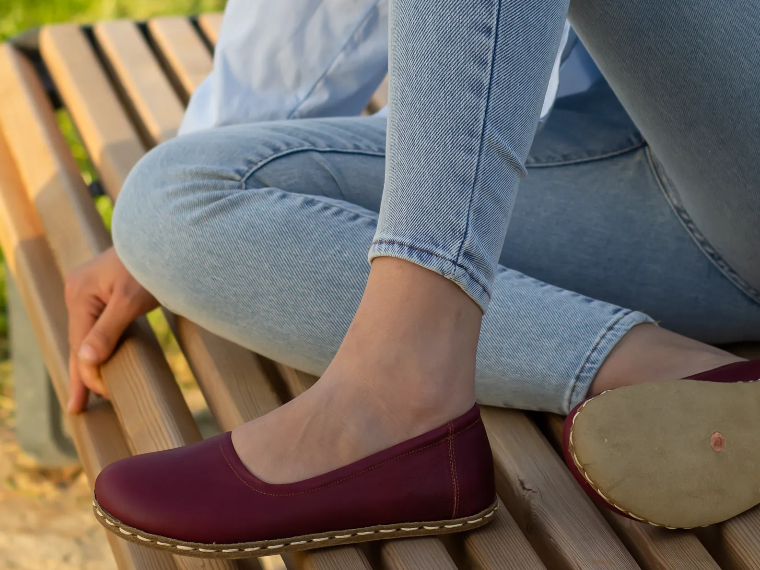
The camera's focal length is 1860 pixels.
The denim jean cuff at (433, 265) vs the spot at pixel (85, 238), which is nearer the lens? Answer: the denim jean cuff at (433, 265)
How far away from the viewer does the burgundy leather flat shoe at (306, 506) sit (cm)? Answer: 113.3 cm
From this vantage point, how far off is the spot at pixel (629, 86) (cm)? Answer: 125.9 cm
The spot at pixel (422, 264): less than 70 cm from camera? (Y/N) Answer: N
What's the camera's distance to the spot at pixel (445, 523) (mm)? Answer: 1171 mm
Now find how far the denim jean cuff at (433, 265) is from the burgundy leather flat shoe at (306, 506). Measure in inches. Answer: 6.8 in
